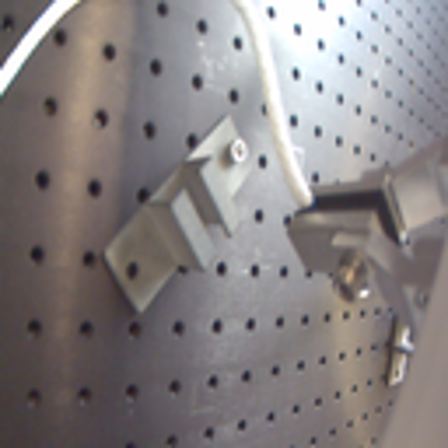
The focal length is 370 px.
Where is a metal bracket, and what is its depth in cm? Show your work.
Location: (169, 232)
Edges: (126, 289), (247, 158)
Size in the image = sqrt((247 - 126)^2 + (289 - 158)^2) = 178 px
Physical size ≈ 8.9 cm
Distance = focal length * physical size / size in the image = 370 * 8.9 / 178 = 18.5 cm
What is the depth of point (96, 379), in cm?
16.6
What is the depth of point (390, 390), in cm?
34.0
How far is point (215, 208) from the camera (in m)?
0.172
